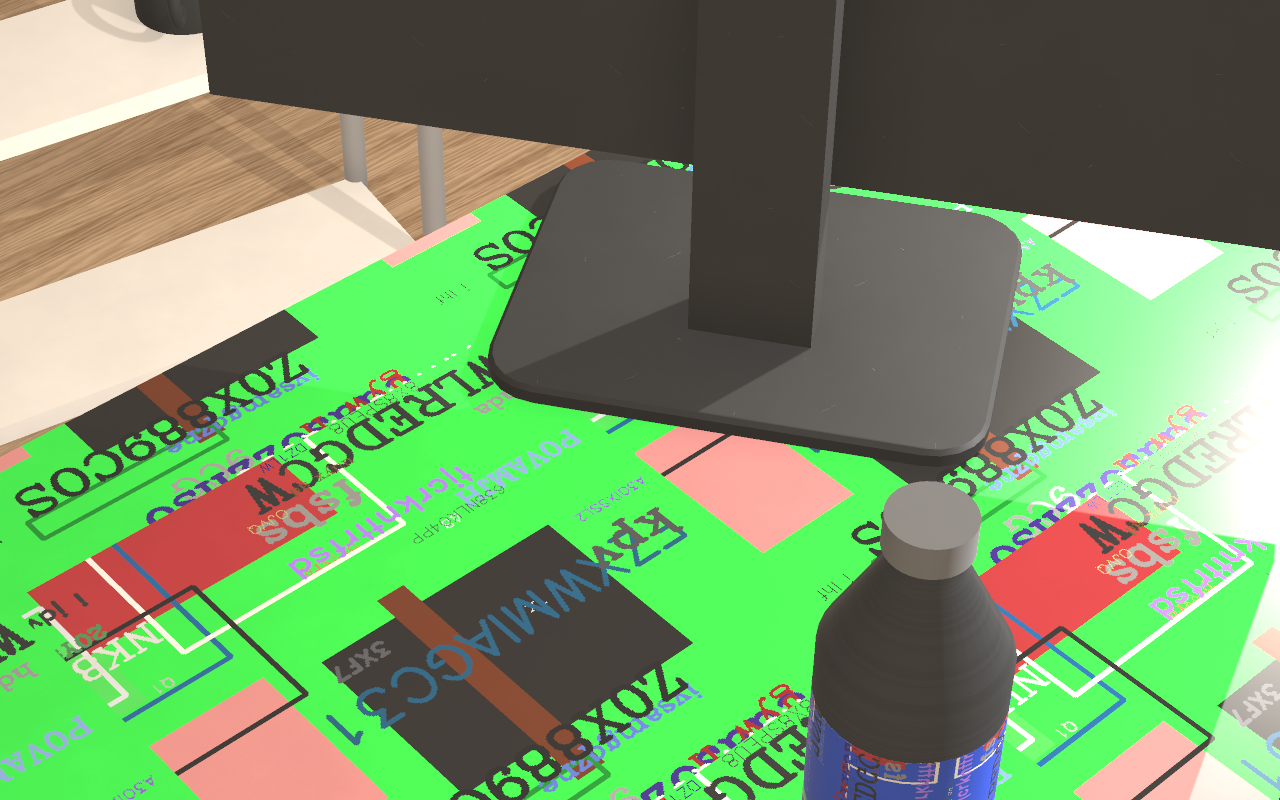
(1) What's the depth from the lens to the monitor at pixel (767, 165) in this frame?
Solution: 1073 mm
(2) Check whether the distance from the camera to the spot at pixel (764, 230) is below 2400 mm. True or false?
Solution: true
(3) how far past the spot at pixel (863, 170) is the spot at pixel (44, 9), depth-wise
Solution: 965 mm
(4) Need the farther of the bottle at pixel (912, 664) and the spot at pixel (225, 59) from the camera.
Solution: the spot at pixel (225, 59)
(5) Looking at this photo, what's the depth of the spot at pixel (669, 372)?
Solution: 1120 mm
